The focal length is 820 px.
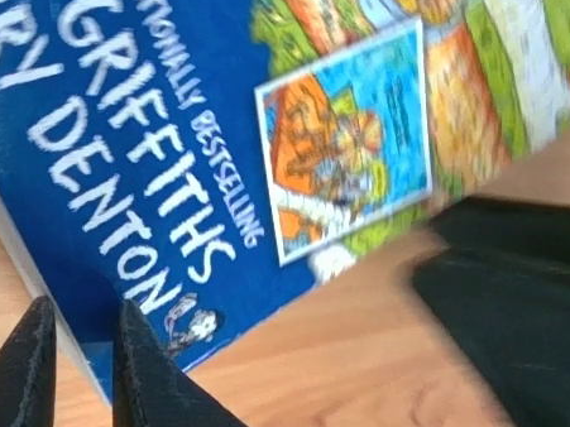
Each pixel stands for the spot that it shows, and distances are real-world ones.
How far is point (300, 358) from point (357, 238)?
6.3 cm

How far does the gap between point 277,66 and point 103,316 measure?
2.04 inches

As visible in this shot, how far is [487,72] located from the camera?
176mm

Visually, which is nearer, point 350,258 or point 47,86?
point 47,86

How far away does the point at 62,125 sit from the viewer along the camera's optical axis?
12.1 centimetres

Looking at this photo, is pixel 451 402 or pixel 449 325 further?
pixel 451 402

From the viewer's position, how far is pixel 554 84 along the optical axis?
190 millimetres

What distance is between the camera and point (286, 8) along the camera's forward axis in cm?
13.9

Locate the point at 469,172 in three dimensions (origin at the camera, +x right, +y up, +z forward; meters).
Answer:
(0.037, 0.009, 0.183)

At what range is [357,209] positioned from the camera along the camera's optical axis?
0.167 m

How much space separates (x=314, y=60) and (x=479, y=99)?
4.5 cm

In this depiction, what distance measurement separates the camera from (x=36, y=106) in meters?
0.117

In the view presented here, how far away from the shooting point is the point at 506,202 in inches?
7.79

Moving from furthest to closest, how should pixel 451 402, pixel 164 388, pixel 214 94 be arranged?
pixel 451 402
pixel 214 94
pixel 164 388

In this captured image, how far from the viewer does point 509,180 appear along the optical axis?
0.246 m

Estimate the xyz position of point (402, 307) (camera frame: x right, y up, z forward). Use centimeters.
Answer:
(3.1, -2.6, 24.1)

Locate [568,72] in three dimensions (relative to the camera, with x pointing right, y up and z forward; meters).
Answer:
(0.058, 0.030, 0.191)

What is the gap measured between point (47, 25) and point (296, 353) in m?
0.129

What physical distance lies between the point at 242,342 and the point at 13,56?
112 millimetres

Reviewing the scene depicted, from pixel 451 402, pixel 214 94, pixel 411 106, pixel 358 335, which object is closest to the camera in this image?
pixel 214 94

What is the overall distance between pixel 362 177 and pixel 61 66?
6.8 centimetres

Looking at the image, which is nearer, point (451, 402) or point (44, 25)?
point (44, 25)

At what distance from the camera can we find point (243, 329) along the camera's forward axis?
159mm
